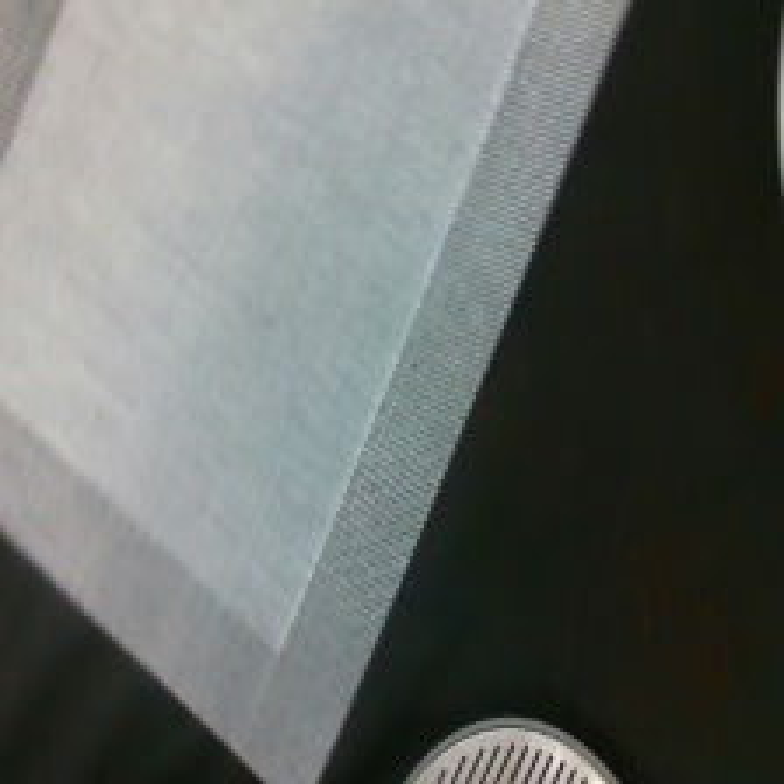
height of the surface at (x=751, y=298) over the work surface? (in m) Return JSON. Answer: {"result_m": 0.000}
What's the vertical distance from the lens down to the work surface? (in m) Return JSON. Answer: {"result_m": 0.452}
